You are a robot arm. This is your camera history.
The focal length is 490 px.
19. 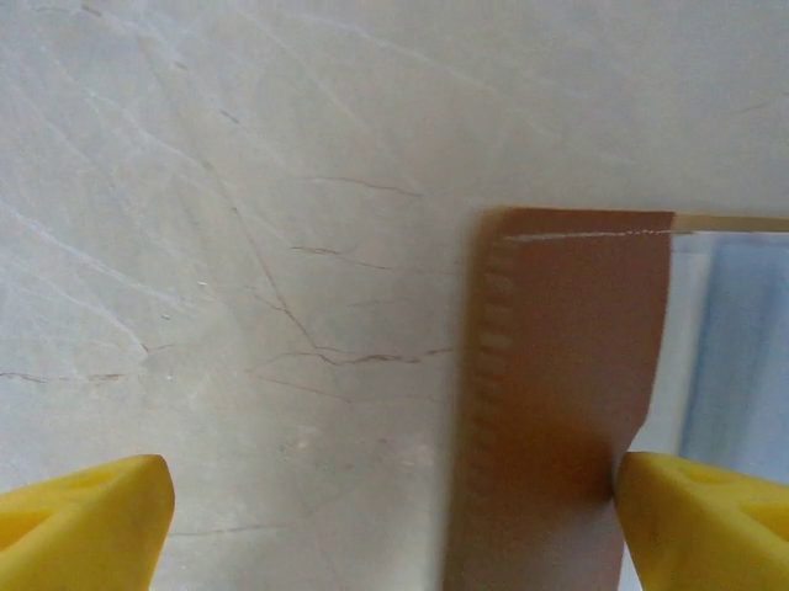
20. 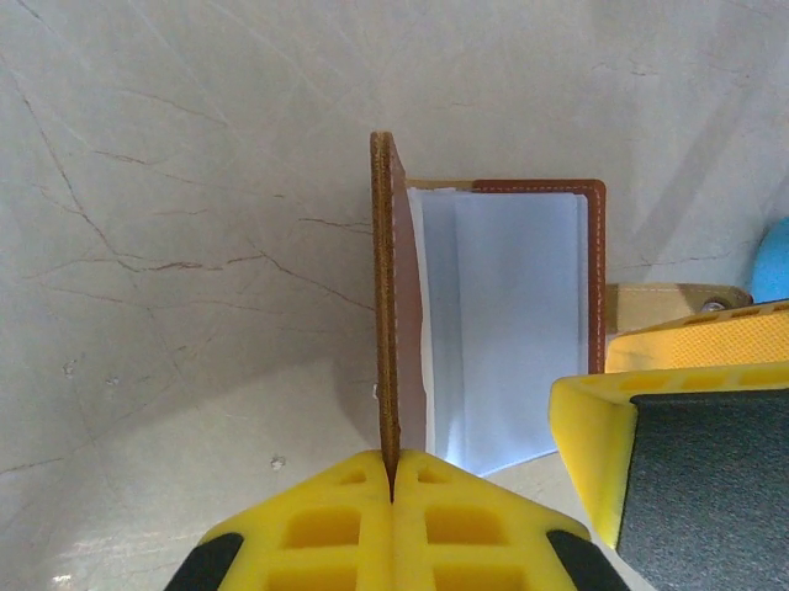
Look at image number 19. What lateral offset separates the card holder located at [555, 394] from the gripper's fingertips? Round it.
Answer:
3 cm right
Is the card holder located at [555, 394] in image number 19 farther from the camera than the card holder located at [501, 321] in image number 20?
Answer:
no
